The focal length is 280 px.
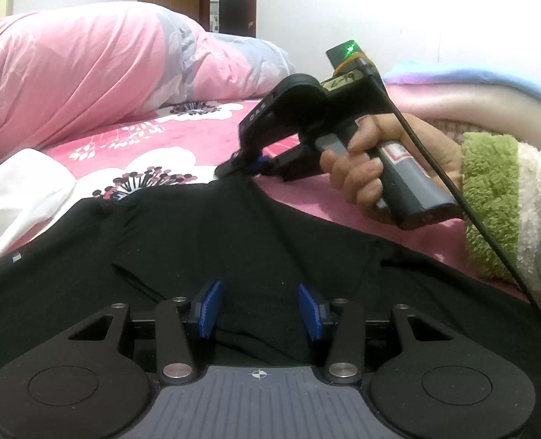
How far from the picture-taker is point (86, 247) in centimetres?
18.3

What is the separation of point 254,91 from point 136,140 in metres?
0.444

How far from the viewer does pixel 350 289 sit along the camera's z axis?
0.531 feet

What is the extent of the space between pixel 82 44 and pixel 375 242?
1.651ft

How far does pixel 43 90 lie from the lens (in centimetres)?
29.5

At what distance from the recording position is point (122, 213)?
0.719ft

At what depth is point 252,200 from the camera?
9.25 inches

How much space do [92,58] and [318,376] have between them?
1.697 feet

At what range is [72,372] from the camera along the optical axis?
0.050 m

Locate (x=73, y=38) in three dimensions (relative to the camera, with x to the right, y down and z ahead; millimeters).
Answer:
(-315, -299, 296)

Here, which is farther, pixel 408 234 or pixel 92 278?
pixel 408 234

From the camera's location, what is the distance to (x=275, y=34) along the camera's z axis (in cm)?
153.6

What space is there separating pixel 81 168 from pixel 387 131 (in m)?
0.362

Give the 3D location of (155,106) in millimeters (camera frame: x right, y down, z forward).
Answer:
(-250, -249, 540)

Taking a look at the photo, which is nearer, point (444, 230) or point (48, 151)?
point (444, 230)

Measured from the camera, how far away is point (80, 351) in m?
0.058

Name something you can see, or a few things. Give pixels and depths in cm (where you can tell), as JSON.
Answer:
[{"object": "white garment", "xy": [9, 206]}, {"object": "pink floral bedspread", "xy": [170, 143], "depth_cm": 39.2}, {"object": "black garment", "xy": [192, 240], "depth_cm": 18.8}]
